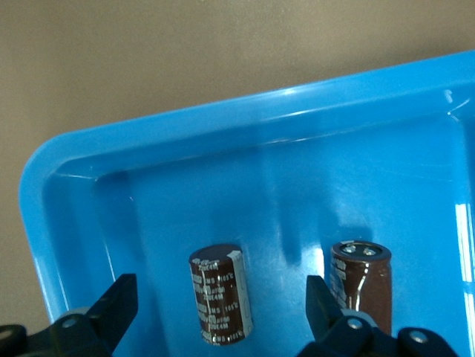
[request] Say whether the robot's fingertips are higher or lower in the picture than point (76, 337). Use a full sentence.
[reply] In the picture, the robot's fingertips appear higher than point (76, 337).
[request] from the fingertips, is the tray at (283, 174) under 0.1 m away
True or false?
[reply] true
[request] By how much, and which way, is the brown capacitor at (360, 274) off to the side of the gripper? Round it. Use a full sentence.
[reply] The left-right offset of the brown capacitor at (360, 274) with respect to the end effector is 7 cm right.
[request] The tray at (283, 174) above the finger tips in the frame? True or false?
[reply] True.
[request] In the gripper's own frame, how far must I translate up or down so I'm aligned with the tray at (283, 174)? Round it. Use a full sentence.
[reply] The up/down offset of the tray at (283, 174) from the tool axis, in gripper coordinates, is 7 cm up.
